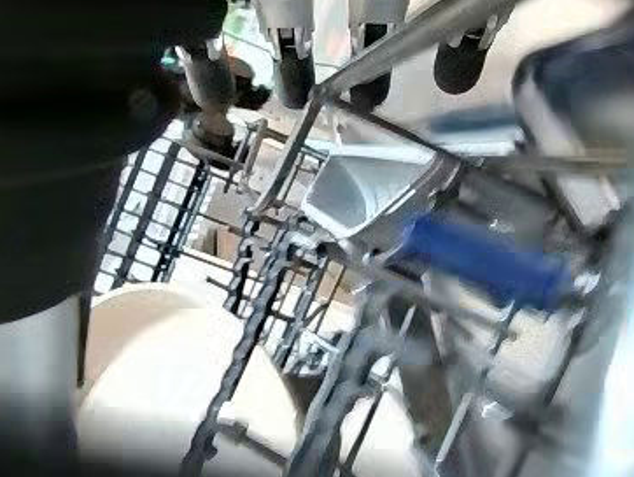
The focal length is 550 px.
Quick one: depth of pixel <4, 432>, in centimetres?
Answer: 8.0 cm
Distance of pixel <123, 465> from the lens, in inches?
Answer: 2.9 in
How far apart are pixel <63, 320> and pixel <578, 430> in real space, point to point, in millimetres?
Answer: 71 mm
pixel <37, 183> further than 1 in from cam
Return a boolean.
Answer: True
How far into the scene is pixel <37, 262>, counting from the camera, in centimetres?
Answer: 6.8 cm
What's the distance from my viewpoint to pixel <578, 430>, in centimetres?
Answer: 7.3 cm
